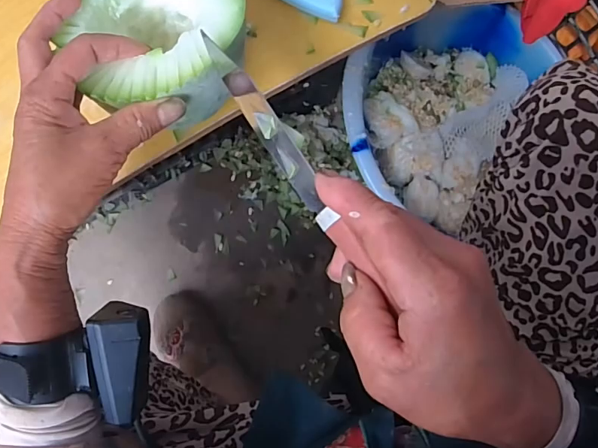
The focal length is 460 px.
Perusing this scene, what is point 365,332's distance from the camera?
0.642 ft

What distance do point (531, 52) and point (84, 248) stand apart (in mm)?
721

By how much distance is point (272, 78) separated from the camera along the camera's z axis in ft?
1.16

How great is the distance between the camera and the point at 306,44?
0.36 metres

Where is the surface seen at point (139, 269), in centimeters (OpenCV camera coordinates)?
(-22.7, 6.5, 63.2)

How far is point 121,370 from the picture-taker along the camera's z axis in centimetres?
23.2

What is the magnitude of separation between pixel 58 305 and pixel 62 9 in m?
0.18

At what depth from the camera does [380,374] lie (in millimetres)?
186

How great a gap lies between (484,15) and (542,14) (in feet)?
0.42

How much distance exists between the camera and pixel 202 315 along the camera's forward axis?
1.986ft

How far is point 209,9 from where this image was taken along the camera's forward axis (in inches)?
9.86

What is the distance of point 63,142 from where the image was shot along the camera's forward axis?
0.21 metres

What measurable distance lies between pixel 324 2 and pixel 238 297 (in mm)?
423

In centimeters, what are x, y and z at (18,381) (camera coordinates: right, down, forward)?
(-14.1, 8.2, 19.5)

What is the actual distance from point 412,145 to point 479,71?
0.18 m

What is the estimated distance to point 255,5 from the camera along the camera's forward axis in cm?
35.5

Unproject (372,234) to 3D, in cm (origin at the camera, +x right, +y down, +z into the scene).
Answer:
(3.0, 0.4, 18.6)

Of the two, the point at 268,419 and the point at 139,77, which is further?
the point at 268,419

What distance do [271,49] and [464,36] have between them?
41.4cm
